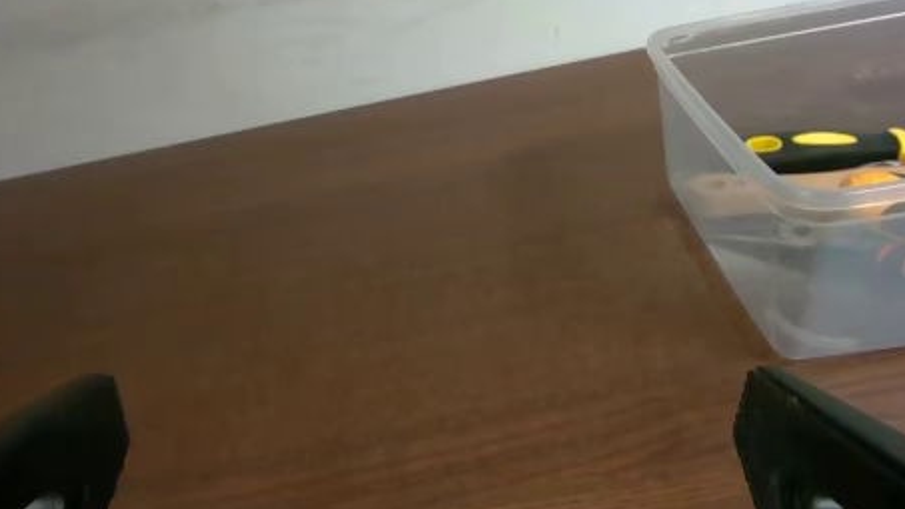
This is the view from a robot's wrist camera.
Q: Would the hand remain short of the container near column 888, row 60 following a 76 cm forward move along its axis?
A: Nope.
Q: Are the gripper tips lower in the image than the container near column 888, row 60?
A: Yep.
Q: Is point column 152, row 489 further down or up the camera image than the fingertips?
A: Down.
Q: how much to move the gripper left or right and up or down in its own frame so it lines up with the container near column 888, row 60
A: 27.2 cm right, then 3.6 cm down.
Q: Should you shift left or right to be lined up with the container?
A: Right.
